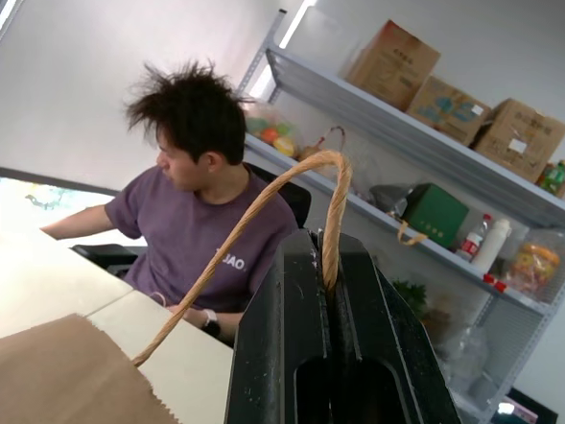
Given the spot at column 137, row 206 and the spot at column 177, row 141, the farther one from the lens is the spot at column 137, row 206.
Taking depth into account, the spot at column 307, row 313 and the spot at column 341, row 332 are 0.7 cm apart.
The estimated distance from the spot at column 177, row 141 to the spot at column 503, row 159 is 129.3 cm.
